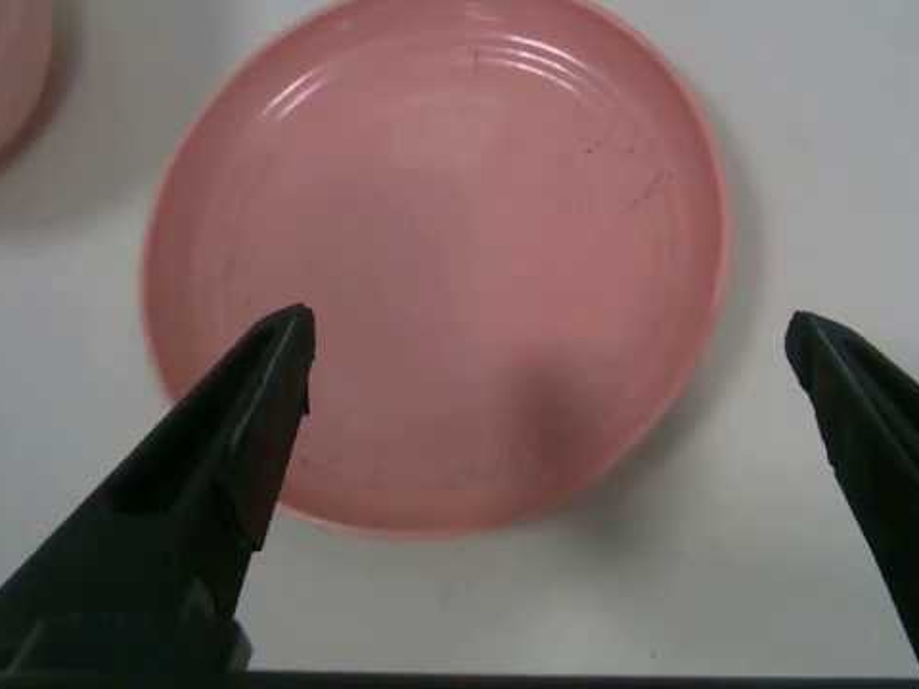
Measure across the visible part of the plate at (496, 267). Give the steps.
Real size ≈ 18.7 cm
Opposite edges: (142, 267), (726, 267)
Size in pixels = 726 - 142 = 584 px
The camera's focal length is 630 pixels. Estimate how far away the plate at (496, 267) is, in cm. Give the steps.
Distance = focal length × real size / size in pixels = 630 × 18.7 / 584 = 20.2 cm
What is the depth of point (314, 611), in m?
0.190
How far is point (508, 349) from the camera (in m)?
0.207
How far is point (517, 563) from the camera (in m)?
0.187
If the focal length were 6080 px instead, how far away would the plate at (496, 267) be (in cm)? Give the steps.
Distance = focal length × real size / size in pixels = 6080 × 18.7 / 584 = 194.7 cm
